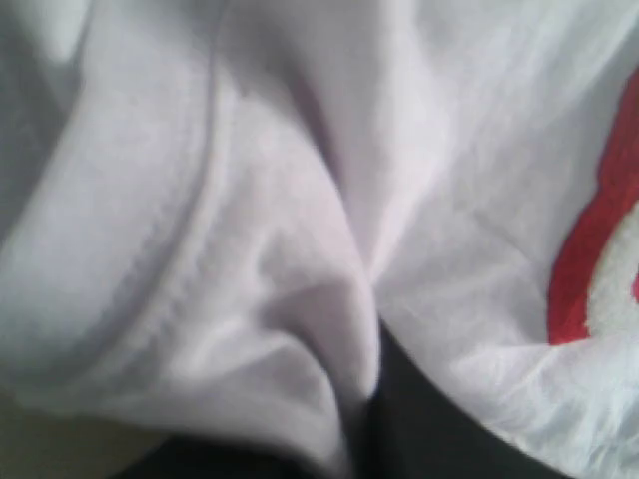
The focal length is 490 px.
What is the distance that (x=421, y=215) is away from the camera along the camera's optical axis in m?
0.120

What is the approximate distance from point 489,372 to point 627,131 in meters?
0.080

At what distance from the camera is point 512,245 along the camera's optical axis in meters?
0.138

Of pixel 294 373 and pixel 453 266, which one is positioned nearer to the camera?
pixel 294 373

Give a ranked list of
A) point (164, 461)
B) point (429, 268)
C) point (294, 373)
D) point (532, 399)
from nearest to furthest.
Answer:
point (164, 461)
point (294, 373)
point (429, 268)
point (532, 399)

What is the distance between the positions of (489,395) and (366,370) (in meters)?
0.073

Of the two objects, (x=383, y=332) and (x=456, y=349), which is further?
(x=456, y=349)

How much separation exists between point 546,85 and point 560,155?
0.021 m

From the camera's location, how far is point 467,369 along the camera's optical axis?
13.7 cm

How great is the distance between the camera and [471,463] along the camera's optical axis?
6.0 centimetres

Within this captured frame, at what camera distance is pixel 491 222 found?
132mm

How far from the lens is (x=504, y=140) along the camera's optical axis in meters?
0.129

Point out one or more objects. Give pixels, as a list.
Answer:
- T-shirt [299, 199]

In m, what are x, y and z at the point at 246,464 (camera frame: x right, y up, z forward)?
(-0.009, -0.033, 0.066)

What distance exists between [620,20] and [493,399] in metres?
0.114

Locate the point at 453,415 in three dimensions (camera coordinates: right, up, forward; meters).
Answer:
(0.020, -0.029, 0.073)

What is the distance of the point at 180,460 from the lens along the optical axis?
62 millimetres

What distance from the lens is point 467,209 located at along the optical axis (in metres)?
0.128
